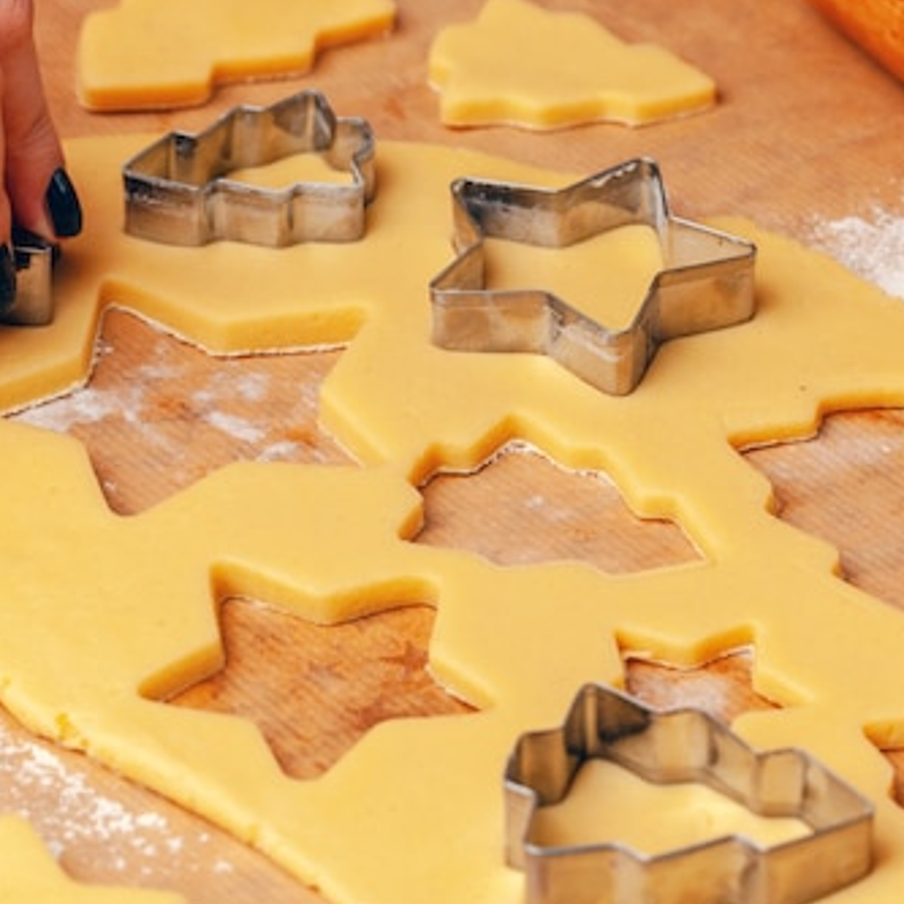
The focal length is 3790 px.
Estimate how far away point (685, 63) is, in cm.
91.7
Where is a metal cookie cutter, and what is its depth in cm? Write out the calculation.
Location: (693, 864)
Edge pixels: (509, 810), (870, 837)
Apparent size = sqrt((870 - 509)**2 + (837 - 810)**2) = 362 px
Actual size ~ 6.4 cm
Depth = focal length * actual size / apparent size = 3790 * 6.4 / 362 = 67.0 cm
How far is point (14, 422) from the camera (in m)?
0.785
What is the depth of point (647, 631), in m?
0.734
